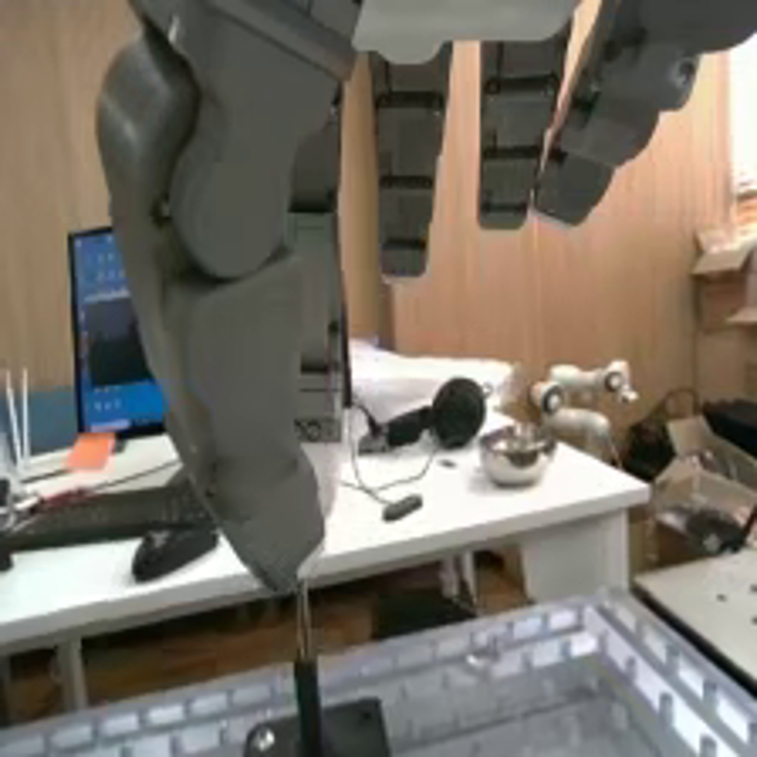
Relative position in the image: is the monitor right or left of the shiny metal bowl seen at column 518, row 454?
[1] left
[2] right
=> 1
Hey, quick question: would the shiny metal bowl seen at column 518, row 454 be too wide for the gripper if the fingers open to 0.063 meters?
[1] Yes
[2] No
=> 1
